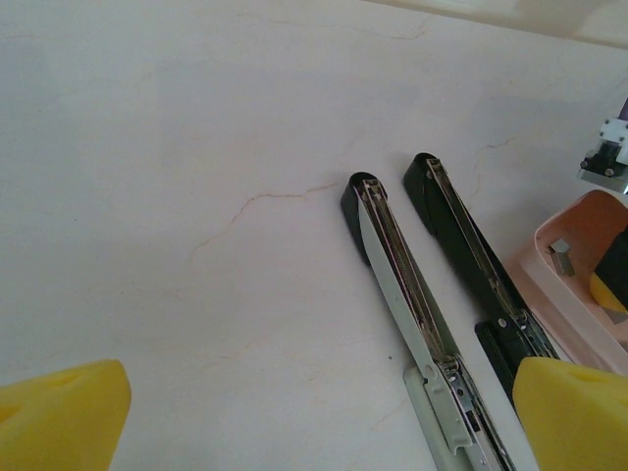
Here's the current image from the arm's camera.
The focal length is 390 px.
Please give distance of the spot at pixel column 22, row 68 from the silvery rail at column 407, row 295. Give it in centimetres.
Roughly 31.7cm
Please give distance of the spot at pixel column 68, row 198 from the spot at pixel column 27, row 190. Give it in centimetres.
Roughly 2.3cm
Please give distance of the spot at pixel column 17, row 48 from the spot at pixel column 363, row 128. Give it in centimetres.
Roughly 27.7cm
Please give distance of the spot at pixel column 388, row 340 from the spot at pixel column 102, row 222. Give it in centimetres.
Roughly 19.5cm
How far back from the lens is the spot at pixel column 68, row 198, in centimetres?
Roughly 23.8cm
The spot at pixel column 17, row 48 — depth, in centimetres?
Roughly 28.6cm
